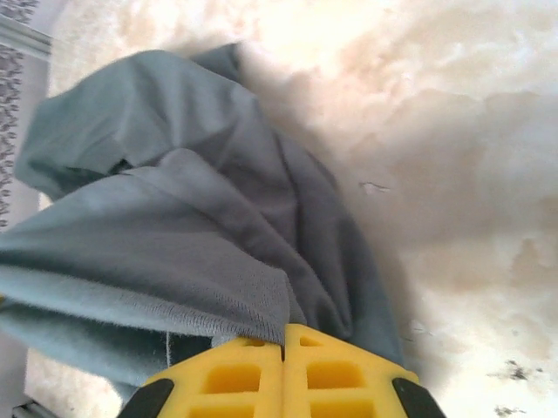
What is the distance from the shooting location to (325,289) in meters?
0.160

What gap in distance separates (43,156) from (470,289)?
0.345 m

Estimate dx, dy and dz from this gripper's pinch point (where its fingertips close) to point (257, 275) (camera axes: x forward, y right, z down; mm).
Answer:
(18, -8, -15)

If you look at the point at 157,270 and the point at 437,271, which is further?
the point at 437,271

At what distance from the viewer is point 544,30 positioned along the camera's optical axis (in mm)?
138

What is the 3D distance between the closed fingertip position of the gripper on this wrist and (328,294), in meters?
0.060

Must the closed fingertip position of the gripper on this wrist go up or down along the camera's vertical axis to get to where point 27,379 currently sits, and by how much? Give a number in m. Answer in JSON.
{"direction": "down", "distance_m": 0.245}

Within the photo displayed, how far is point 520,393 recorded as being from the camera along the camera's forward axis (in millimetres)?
131

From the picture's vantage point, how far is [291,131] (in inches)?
8.88

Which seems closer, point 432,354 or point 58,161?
point 432,354

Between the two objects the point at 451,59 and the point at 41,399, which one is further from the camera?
the point at 41,399

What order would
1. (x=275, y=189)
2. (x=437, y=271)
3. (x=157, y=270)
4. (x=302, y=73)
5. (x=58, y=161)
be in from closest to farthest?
(x=157, y=270) → (x=437, y=271) → (x=275, y=189) → (x=302, y=73) → (x=58, y=161)

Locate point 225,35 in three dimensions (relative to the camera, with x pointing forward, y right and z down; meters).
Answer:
(0.286, -0.045, -0.149)

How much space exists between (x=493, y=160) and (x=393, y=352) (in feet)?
0.309

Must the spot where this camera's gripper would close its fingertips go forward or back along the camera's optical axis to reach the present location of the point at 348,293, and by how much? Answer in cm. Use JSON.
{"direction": "forward", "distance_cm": 7.0}

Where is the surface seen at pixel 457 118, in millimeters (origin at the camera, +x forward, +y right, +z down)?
(157, 82, -43)

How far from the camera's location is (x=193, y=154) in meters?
0.175

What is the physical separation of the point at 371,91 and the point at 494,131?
0.221ft

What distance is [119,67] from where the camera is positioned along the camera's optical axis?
278 mm

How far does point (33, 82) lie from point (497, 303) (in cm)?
90.4

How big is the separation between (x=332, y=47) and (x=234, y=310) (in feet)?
0.589

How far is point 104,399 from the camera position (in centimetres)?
36.9

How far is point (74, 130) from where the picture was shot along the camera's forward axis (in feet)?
0.996

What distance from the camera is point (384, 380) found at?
6.3 cm

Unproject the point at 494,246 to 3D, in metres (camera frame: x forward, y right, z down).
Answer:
(0.142, 0.090, 0.014)

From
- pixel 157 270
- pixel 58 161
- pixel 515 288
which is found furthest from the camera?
pixel 58 161

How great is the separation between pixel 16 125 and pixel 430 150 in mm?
812
